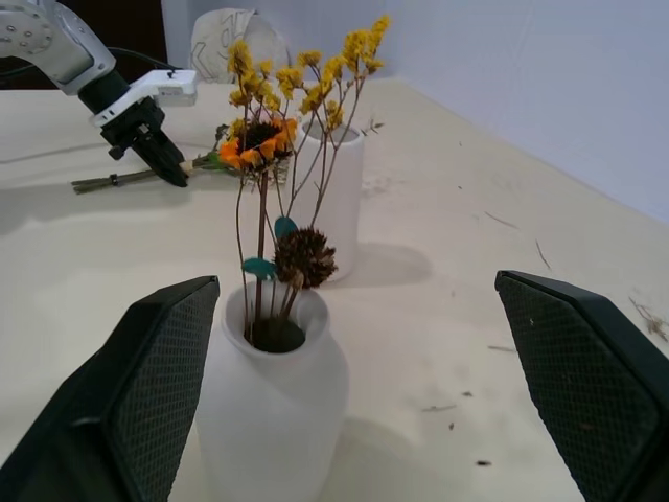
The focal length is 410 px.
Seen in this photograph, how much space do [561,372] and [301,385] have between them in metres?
0.123

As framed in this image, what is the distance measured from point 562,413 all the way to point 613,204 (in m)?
0.660

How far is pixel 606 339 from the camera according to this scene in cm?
6.5

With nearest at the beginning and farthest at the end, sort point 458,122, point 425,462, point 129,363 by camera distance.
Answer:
point 129,363
point 425,462
point 458,122

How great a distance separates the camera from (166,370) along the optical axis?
0.233 feet

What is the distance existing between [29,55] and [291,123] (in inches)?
14.03

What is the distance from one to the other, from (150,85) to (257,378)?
38.7 cm

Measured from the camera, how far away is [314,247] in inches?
7.12

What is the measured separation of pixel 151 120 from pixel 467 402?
423 millimetres

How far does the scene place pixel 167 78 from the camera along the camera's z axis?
45.1cm

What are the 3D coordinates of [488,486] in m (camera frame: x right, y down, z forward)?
(0.101, 0.149, 0.257)

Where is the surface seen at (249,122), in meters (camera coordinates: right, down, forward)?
(-0.038, -0.062, 0.199)

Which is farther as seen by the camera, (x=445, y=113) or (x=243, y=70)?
(x=445, y=113)

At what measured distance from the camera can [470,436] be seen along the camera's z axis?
28.4cm

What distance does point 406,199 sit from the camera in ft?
1.748

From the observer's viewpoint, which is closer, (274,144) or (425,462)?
(274,144)

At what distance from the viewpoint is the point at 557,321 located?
0.076 metres

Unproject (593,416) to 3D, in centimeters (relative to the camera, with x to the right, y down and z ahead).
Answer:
(4.4, 2.7, 6.7)

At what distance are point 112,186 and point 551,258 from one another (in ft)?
1.726

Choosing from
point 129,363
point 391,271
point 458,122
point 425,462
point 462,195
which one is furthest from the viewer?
point 458,122

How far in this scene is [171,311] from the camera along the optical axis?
2.93 inches

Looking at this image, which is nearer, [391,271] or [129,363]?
[129,363]

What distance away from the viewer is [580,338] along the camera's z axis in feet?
0.230
